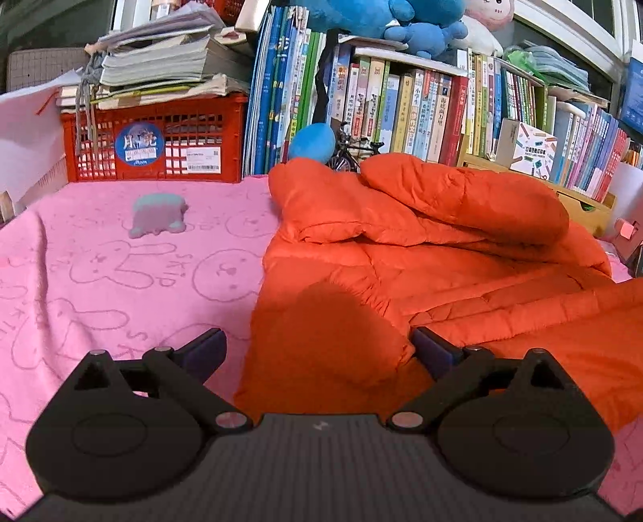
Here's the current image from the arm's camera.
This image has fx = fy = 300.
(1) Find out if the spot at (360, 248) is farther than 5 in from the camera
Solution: Yes.
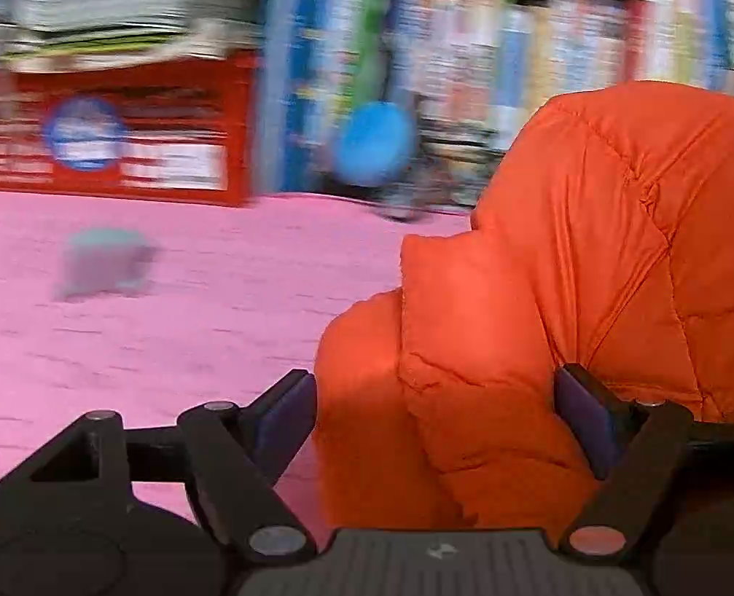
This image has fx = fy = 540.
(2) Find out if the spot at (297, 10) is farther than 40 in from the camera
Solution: No.
